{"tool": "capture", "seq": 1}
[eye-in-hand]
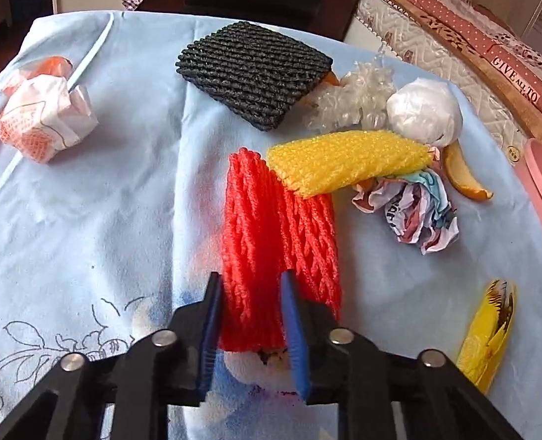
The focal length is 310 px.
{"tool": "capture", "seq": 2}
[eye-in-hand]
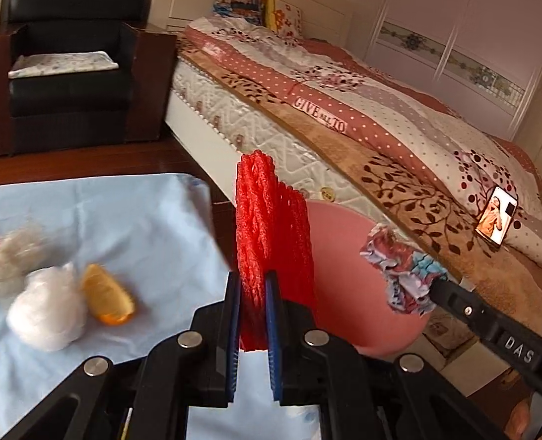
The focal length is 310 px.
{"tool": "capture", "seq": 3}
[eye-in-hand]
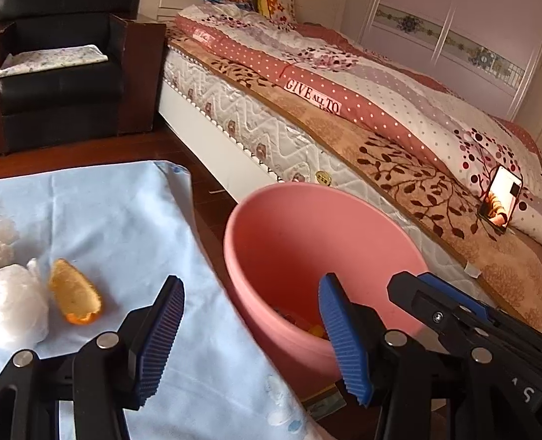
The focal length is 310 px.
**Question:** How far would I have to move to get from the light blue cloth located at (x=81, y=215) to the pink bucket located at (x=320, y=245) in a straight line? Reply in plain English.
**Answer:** distance from the light blue cloth located at (x=81, y=215) to the pink bucket located at (x=320, y=245) is roughly 0.301 m

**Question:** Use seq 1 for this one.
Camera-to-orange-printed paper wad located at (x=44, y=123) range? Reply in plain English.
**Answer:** The distance between the lens and the orange-printed paper wad located at (x=44, y=123) is 0.115 m.

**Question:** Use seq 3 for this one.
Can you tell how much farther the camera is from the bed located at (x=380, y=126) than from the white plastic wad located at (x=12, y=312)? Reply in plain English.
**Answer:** Relative to the white plastic wad located at (x=12, y=312), the bed located at (x=380, y=126) is further back by 0.491 m.

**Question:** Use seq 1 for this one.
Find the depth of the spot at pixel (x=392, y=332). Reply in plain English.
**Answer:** The spot at pixel (x=392, y=332) appears at a camera distance of 0.141 m.

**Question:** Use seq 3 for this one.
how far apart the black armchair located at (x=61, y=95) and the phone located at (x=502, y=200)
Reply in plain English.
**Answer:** Measured point to point, the black armchair located at (x=61, y=95) and the phone located at (x=502, y=200) are 1.462 m apart.

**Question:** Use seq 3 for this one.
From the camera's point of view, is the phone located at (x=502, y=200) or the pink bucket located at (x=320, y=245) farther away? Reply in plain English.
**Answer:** Of the pair the pink bucket located at (x=320, y=245) and the phone located at (x=502, y=200), the one farther out is the phone.

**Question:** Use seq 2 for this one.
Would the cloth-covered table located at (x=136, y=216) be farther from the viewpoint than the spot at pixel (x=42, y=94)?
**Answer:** nope

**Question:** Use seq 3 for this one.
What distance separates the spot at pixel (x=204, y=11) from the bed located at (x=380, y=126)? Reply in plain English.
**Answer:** A straight line from the spot at pixel (x=204, y=11) to the bed located at (x=380, y=126) would be 1.174 m long.

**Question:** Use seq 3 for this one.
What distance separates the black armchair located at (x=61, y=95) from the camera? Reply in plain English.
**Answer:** Along the camera's viewing axis, the black armchair located at (x=61, y=95) is 0.936 m out.

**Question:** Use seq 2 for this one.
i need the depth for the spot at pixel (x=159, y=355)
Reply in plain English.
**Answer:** The distance between the lens and the spot at pixel (x=159, y=355) is 0.069 m.

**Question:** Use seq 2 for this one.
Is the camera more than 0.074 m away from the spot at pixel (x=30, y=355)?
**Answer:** yep

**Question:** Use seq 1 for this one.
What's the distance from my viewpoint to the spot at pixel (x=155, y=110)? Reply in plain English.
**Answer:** Measured from the camera, the spot at pixel (x=155, y=110) is 0.186 m away.

